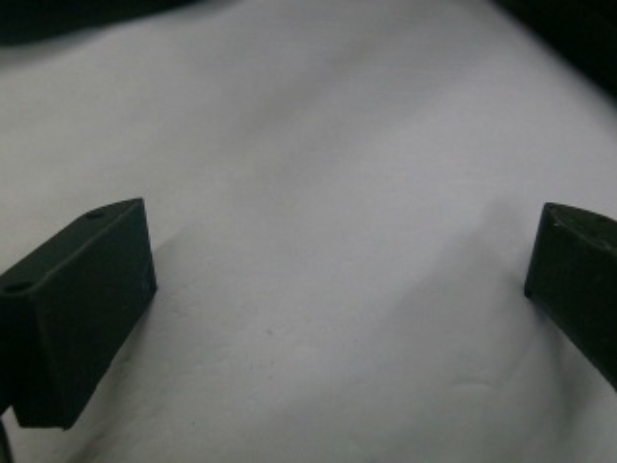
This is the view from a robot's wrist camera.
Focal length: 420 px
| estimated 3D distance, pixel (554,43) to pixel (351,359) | 4.8 inches |
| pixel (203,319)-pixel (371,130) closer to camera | pixel (203,319) |
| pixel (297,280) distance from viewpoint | 3.9 inches |
